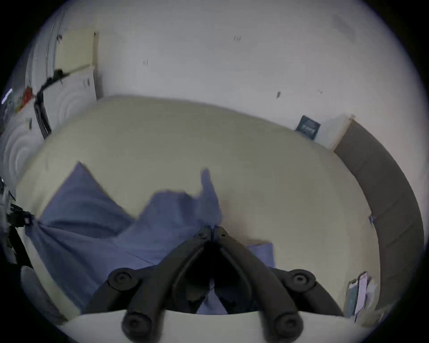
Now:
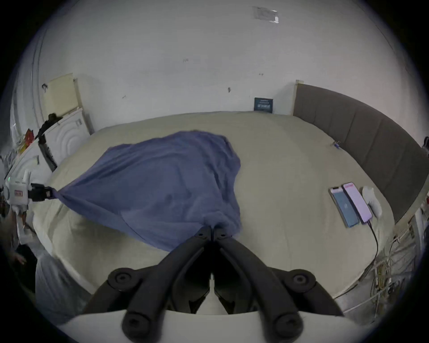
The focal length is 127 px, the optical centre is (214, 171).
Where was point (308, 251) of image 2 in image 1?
out of view
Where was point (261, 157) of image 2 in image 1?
[312, 236]
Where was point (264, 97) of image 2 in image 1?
[313, 118]
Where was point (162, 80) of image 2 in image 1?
[198, 56]
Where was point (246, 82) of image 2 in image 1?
[300, 95]
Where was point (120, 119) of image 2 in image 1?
[135, 89]
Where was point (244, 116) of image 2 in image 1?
[289, 138]
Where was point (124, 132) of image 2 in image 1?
[132, 110]
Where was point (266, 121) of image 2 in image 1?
[314, 155]
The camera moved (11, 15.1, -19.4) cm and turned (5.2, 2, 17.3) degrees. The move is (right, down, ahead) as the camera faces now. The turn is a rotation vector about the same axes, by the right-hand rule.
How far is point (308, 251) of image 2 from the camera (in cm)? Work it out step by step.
In image 1: out of view, so can't triangulate
Depth by eye ≈ 18.2 cm
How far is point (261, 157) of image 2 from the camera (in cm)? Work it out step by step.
In image 1: (312, 236)
Lens distortion: too large to triangulate
Depth by eye ≈ 41.7 cm
